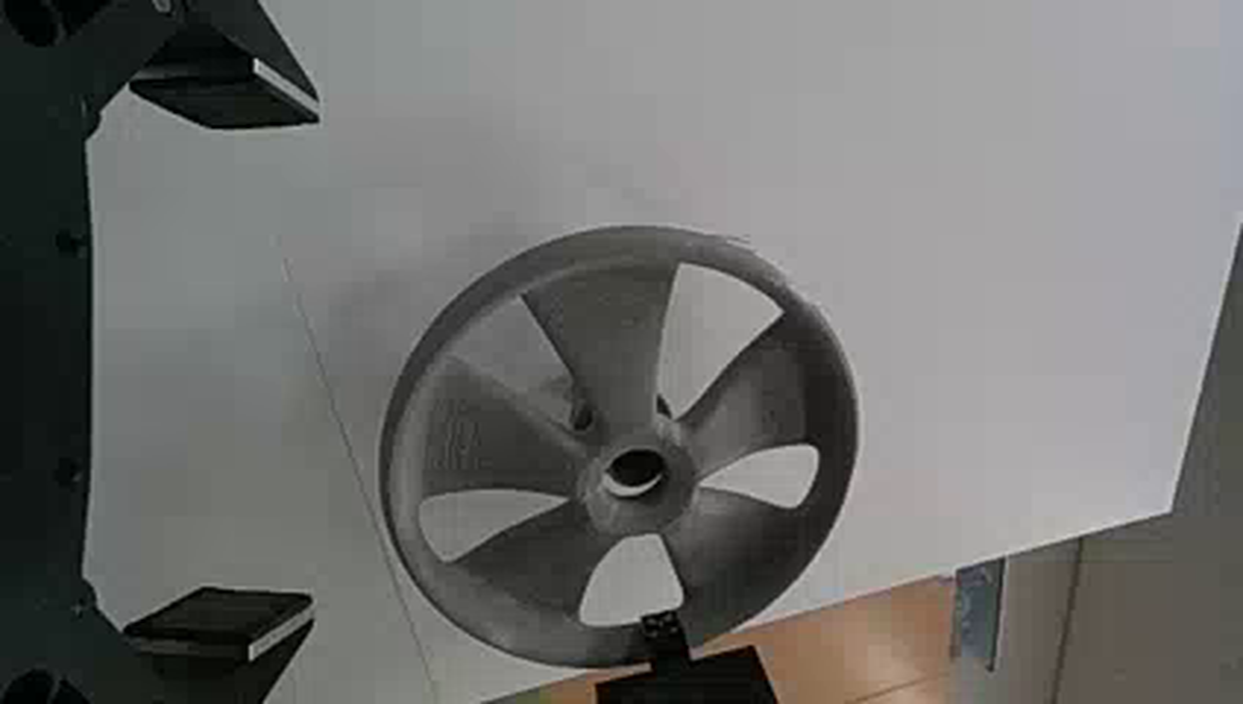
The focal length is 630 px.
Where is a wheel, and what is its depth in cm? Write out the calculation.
Pixel: (608, 338)
Endpoints: (381, 504), (850, 387)
Span in the image = sqrt((850 - 381)^2 + (504 - 387)^2) = 483 px
Real span: about 27.6 cm
Distance = focal length * real span / span in the image = 630 * 27.6 / 483 = 36.0 cm
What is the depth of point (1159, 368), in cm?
60.7
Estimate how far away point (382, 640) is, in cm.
54.0
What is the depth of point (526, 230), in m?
0.44
